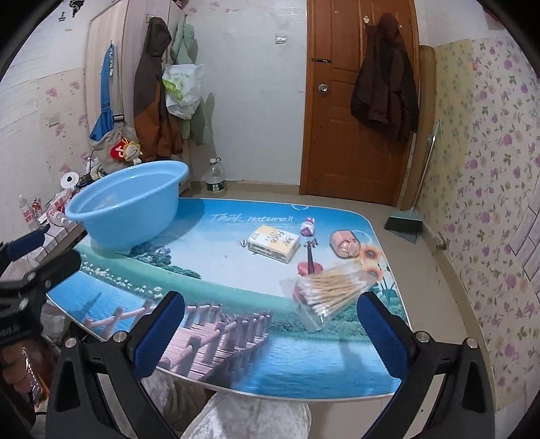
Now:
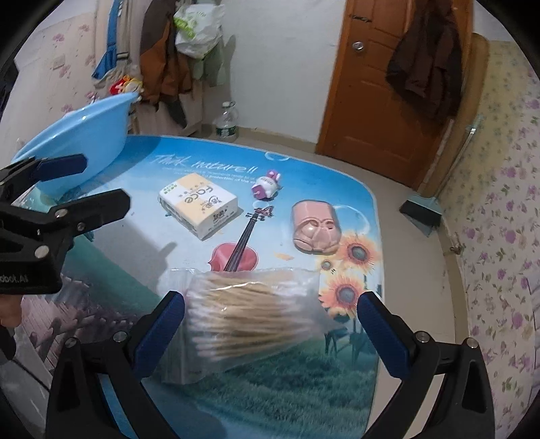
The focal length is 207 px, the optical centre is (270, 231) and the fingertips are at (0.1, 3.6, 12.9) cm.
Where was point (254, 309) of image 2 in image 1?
[337, 284]
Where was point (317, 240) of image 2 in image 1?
[350, 250]
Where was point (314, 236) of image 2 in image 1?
[348, 248]
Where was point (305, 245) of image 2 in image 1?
[344, 254]
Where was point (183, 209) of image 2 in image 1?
[274, 246]
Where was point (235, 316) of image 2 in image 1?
[330, 289]
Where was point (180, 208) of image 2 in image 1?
[271, 246]
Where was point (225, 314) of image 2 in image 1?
[325, 289]
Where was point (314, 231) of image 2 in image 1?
[348, 245]
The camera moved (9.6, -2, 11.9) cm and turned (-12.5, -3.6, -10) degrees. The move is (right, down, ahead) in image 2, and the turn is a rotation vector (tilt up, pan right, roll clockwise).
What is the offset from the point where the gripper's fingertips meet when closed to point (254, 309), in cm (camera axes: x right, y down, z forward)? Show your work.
In image 1: (337, 284)
Lens distortion: too large to triangulate
Depth by eye: about 11.2 cm
Right of the camera: about -0.9 cm
Down from the camera: about 4.4 cm
Offset = (right, down, depth) - fingertips = (-0.9, 4.4, 11.2) - (0.1, 3.6, 12.9) = (-1.0, 0.8, -1.7) cm
Between the fingers? yes
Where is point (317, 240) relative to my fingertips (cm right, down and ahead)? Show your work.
In image 1: (350, 250)
Lens distortion: too large to triangulate
Depth by eye: about 15.7 cm
Right of the camera = (x - centre x) * depth / focal length = (317 - 270) * 15.7 / 207 = 3.6 cm
Down from the camera = (y - centre y) * depth / focal length = (240 - 231) * 15.7 / 207 = 0.7 cm
Offset = (right, down, depth) - fingertips = (3.6, 0.7, 15.7) - (0.1, 3.6, 12.9) = (3.5, -2.9, 2.8) cm
Between the fingers? no
